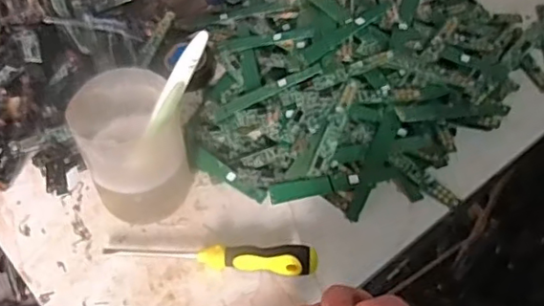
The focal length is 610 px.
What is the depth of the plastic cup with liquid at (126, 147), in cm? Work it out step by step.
Edges: (102, 72), (166, 218)
Actual span across the view ≈ 11.9 cm
Span in the image = √((166 − 102)² + (218 − 72)²) = 159 px
Depth = focal length × actual span ÷ span in the image = 610 × 11.9 ÷ 159 = 45.7 cm
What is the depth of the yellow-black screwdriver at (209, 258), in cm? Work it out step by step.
Edges: (104, 254), (316, 254)
Actual span across the view ≈ 15.8 cm
Span in the image = 316 − 104 = 212 px
Depth = focal length × actual span ÷ span in the image = 610 × 15.8 ÷ 212 = 45.5 cm
